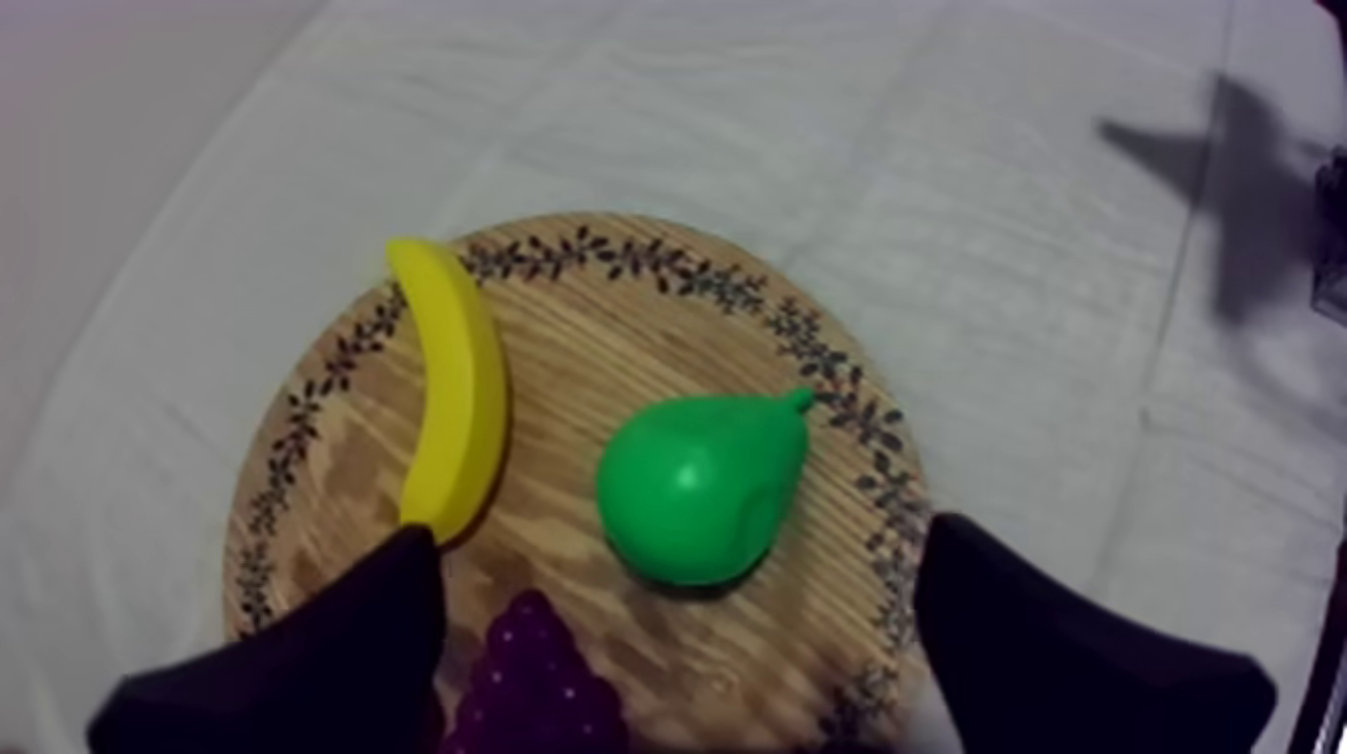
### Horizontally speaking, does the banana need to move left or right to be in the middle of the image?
right

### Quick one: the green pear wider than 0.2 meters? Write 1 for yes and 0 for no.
0

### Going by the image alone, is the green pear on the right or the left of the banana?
right

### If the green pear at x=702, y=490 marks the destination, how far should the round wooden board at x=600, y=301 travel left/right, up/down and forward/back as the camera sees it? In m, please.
right by 0.044 meters, down by 0.074 meters, back by 0.096 meters

